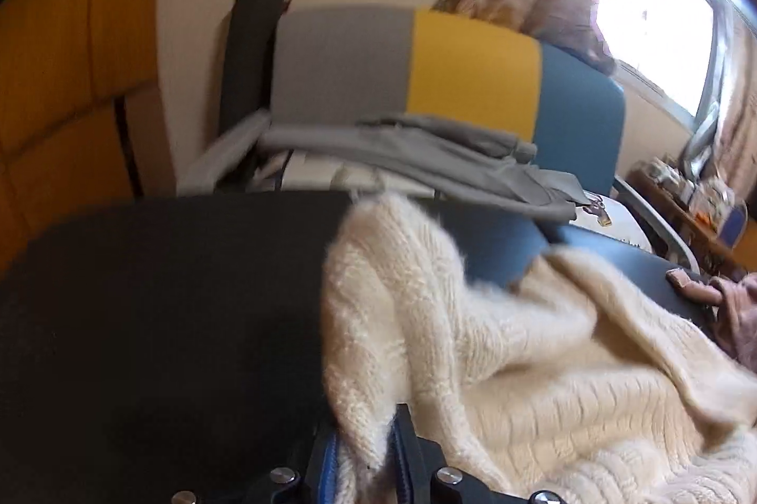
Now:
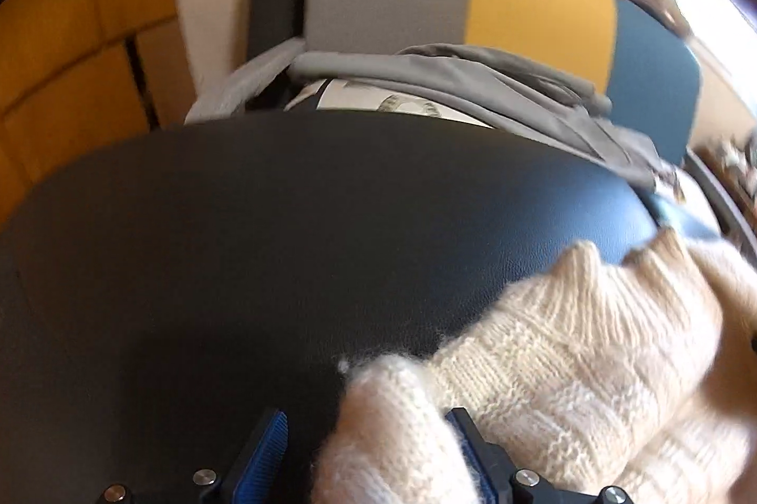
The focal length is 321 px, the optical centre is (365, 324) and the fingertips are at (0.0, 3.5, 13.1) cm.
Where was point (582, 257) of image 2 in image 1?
[484, 289]
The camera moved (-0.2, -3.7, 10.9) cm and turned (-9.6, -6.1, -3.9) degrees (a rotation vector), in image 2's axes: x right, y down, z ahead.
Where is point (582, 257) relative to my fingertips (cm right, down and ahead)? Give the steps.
Match in image 1: (484, 289)
Lens distortion: too large to triangulate
Depth ≈ 14.5 cm
Right of the camera ≈ 12.0 cm
Down from the camera ≈ -3.7 cm
Offset = (right, down, depth) - fingertips = (12.0, -3.7, 14.5) - (0.0, 3.5, 13.1) = (12.0, -7.2, 1.4) cm
Between the fingers? no
